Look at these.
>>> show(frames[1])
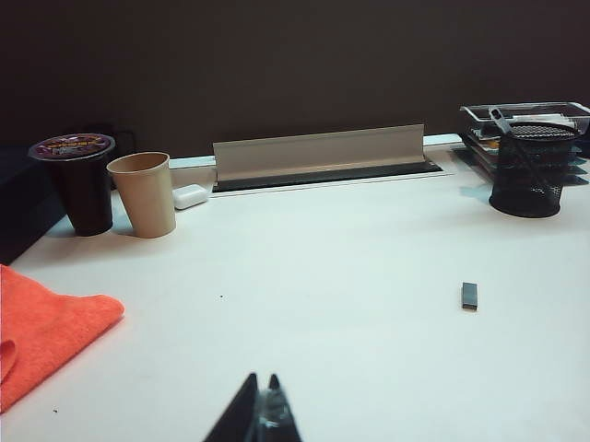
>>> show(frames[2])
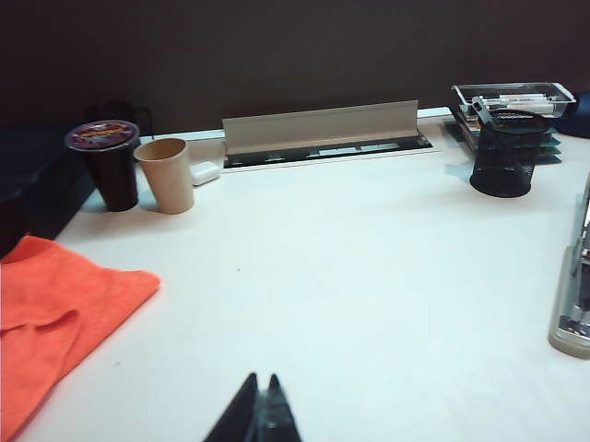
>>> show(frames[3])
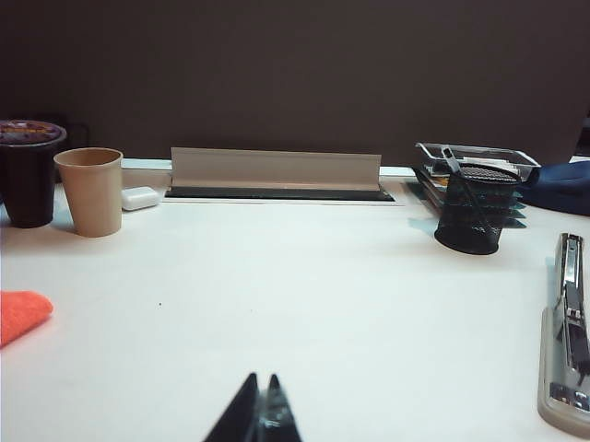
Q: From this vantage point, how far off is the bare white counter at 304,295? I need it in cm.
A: The camera is 43.1 cm from the bare white counter at 304,295.
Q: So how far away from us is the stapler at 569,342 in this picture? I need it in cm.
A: I'd say 35.0 cm.
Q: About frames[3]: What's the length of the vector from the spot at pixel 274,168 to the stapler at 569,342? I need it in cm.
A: They're about 51.3 cm apart.
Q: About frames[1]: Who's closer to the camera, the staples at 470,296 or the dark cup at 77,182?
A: The staples, it seems.
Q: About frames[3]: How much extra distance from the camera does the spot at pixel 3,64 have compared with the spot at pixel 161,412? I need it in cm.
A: The spot at pixel 3,64 is farther by 34.7 cm.
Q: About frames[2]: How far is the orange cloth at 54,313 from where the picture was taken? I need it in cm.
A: The depth is 44.6 cm.
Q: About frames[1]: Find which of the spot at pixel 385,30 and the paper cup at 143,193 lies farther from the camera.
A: That's the spot at pixel 385,30.
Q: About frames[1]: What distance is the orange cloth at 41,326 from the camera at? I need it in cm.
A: About 37.8 cm.
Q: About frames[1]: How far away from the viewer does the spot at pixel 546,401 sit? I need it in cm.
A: Estimated at 28.5 cm.
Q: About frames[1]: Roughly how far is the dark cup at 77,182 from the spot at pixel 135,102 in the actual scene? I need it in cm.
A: Somewhere around 25.0 cm.
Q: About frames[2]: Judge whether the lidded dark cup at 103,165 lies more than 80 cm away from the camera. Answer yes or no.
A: No
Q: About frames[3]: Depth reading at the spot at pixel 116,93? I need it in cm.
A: About 68.1 cm from the camera.
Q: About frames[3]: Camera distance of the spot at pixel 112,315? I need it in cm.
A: Roughly 38.2 cm.
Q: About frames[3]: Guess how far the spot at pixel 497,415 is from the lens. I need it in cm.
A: About 30.9 cm.
